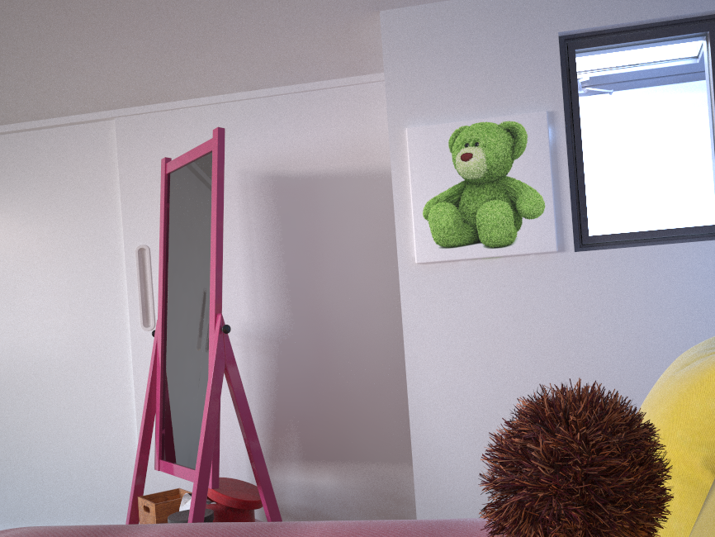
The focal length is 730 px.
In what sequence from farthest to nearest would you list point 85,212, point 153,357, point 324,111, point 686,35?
1. point 85,212
2. point 324,111
3. point 153,357
4. point 686,35

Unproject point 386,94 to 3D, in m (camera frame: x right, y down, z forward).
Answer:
(0.10, -0.57, 2.43)

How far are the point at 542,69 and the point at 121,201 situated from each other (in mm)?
1741

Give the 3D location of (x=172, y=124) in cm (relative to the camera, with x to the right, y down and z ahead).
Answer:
(-74, -58, 301)

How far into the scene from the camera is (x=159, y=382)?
264cm

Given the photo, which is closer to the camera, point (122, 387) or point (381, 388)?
point (381, 388)

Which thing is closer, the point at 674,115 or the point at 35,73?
the point at 674,115

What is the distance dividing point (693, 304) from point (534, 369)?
1.69 feet

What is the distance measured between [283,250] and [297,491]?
3.08ft

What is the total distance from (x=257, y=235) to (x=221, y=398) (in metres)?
0.67

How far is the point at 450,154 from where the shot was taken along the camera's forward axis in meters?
2.36

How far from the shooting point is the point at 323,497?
2.80 metres

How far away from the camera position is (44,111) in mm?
3067

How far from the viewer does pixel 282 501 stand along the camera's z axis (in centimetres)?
283

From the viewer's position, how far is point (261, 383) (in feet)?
9.43

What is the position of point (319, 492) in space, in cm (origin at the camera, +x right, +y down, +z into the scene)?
(-15, 87, 280)

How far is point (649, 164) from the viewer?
229 centimetres

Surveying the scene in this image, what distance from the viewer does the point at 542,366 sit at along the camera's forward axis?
2279 millimetres

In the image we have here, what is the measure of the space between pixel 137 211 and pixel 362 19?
3.98 ft

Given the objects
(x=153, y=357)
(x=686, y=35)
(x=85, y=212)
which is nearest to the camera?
(x=686, y=35)

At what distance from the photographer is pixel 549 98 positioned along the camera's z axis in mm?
2315

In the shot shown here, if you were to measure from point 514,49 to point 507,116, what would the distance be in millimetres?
219

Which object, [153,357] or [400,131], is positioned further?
[153,357]
